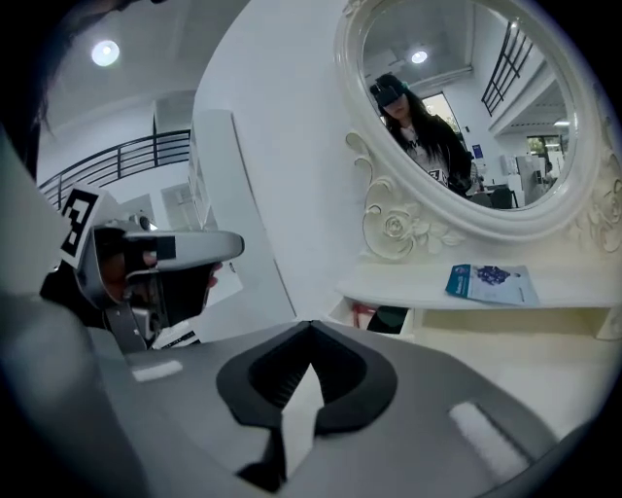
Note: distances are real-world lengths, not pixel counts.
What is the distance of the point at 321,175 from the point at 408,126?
11.34 inches

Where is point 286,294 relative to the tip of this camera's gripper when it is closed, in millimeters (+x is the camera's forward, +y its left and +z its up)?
(858, 163, -256)

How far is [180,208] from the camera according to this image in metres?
3.030

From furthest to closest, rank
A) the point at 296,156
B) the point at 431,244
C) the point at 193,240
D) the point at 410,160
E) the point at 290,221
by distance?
1. the point at 290,221
2. the point at 296,156
3. the point at 431,244
4. the point at 410,160
5. the point at 193,240

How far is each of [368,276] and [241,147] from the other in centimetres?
99.2

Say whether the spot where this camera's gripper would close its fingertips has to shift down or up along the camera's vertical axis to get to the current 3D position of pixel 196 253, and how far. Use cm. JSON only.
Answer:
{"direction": "up", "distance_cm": 4.9}

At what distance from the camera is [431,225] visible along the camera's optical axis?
0.237 m

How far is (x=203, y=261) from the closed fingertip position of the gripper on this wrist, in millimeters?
96

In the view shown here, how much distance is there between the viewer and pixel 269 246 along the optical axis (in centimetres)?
89.4

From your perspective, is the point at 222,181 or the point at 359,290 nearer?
the point at 359,290

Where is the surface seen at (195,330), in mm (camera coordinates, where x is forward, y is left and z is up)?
(588, 600, -424)

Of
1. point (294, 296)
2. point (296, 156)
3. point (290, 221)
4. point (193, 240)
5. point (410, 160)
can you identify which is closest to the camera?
point (193, 240)

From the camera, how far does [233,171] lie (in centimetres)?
75.0

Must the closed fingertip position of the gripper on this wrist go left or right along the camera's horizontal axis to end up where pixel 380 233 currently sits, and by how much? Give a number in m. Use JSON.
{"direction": "right", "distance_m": 0.167}

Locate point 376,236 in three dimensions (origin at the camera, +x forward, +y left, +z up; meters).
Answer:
(0.329, -0.154, 0.028)

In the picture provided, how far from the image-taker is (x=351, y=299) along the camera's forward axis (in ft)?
1.006

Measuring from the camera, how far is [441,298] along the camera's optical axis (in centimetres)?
17.5

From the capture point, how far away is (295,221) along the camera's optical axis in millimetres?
628

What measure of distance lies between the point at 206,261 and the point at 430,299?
29.3 cm

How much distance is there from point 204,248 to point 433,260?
377 mm

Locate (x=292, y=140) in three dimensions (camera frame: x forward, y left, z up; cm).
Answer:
(47.1, 7.1, 40.3)

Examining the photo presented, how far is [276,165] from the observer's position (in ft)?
1.928

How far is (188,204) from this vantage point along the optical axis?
3.125 metres

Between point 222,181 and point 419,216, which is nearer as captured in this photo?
point 419,216

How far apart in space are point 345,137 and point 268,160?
1.529ft

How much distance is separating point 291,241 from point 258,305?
463 millimetres

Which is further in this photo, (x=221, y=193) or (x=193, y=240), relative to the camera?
(x=221, y=193)
